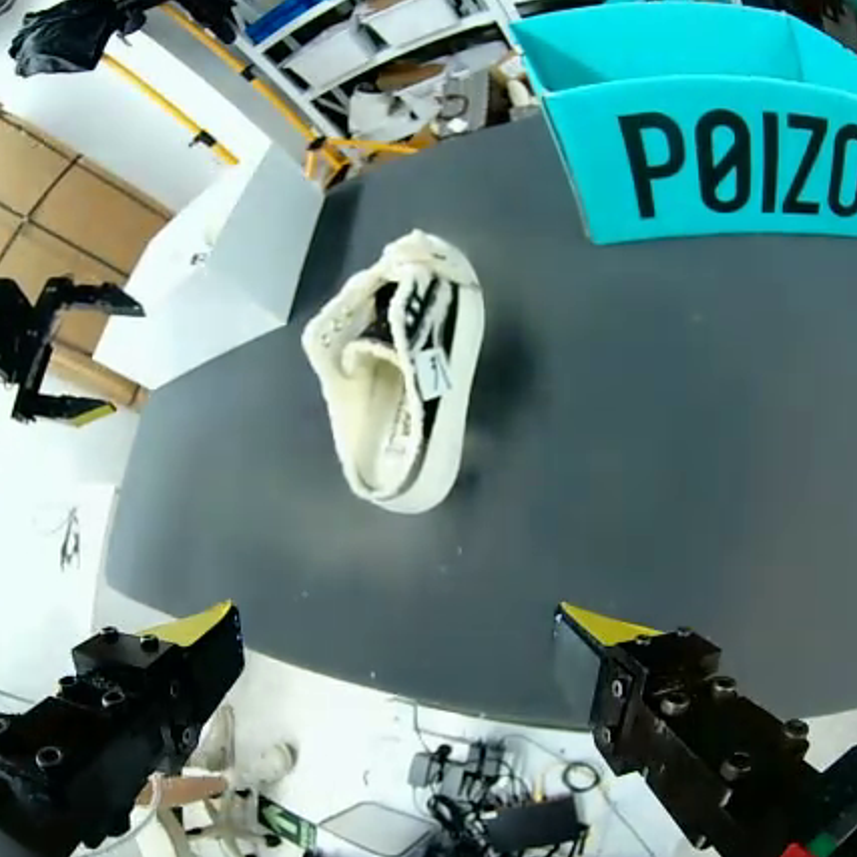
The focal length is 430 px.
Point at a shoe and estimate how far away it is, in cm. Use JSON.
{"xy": [390, 348], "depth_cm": 29.2}
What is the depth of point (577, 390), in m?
0.288
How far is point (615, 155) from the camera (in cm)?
22.0
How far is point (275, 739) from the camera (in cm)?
115.9
